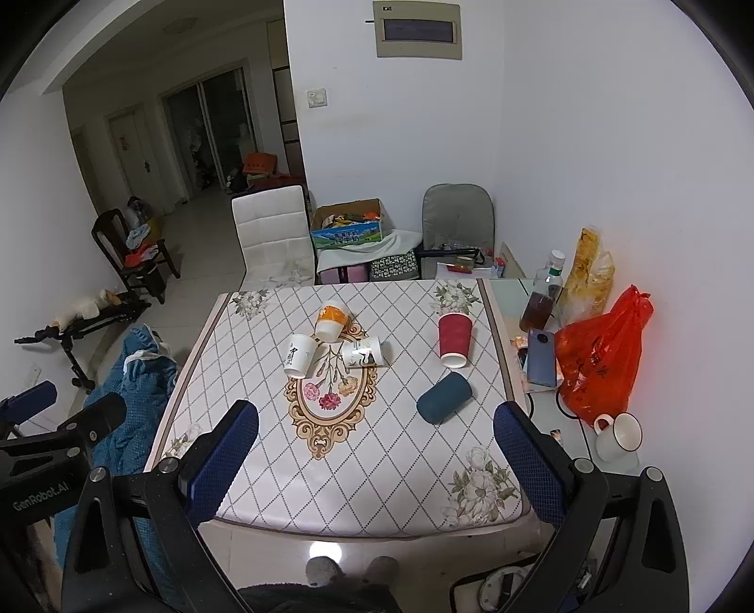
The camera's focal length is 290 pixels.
how long the teal cup in real life

roughly 4.6 inches

